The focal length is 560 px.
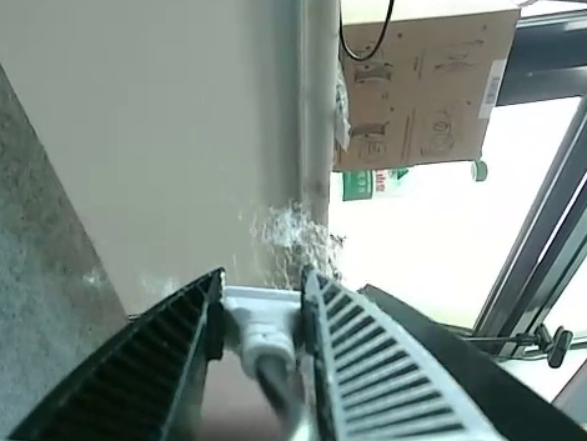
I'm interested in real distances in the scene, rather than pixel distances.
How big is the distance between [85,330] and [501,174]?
534 mm

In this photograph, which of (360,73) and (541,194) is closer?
(360,73)

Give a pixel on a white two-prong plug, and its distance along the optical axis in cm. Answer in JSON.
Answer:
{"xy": [265, 336], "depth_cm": 11.9}

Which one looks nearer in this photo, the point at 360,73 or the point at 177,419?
the point at 177,419

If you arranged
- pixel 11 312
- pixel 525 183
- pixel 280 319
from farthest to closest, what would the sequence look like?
pixel 525 183, pixel 11 312, pixel 280 319

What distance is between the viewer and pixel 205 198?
0.570 metres

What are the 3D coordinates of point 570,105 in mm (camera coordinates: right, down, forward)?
(313, -130, 653)

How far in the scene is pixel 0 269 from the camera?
1.317ft

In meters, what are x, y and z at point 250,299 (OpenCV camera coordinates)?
(-0.010, 0.018, 0.131)

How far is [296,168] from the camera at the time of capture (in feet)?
1.768

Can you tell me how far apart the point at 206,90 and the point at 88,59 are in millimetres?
98

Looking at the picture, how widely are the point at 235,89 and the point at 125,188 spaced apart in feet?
0.534

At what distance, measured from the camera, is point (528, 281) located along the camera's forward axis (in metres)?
0.889

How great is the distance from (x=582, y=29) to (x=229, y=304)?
0.516 metres

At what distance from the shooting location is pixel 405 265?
0.881m

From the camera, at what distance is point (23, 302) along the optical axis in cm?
43.1

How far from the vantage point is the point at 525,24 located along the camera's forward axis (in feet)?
1.704

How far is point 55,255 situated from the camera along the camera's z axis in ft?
1.683
